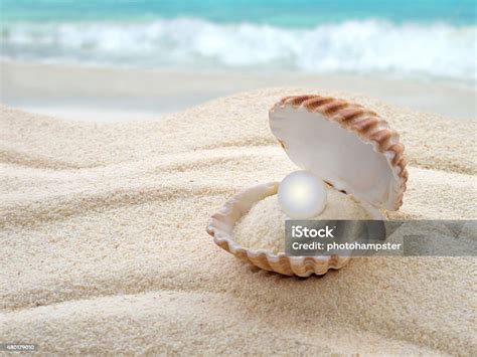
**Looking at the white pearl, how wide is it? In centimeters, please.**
1.7 cm.

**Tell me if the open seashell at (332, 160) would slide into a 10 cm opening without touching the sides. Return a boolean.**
True

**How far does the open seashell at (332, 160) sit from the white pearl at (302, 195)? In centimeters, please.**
3.2 cm.

